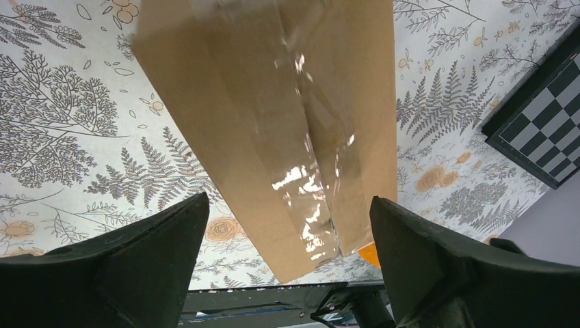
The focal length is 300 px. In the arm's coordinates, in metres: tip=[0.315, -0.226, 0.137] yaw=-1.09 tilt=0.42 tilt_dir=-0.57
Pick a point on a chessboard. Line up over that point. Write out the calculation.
Chessboard: pixel (532, 129)
Where the gripper would land: (284, 199)
Error right in the picture ~ 0.388 m
Error up in the picture ~ -0.094 m, ignoring height (the point only appears above the landing spot because of the viewpoint)
Picture right, in the arm's axes = (cos(yaw), sin(yaw)) = (cos(-1.09), sin(-1.09)) = (0.462, -0.887)
Picture up, in the arm's axes = (-sin(yaw), cos(yaw)) = (0.887, 0.462)
Move = error right * picture right + error up * picture up = 0.388 * (0.462, -0.887) + (-0.094) * (0.887, 0.462) = (0.096, -0.388) m
New position = tip + move = (0.315, -0.226) + (0.096, -0.388) = (0.411, -0.614) m
Distance to move = sqrt(0.096**2 + (-0.388)**2) = 0.400 m
Already lined up (within 0.02 m)? 0.400 >= 0.02, so no
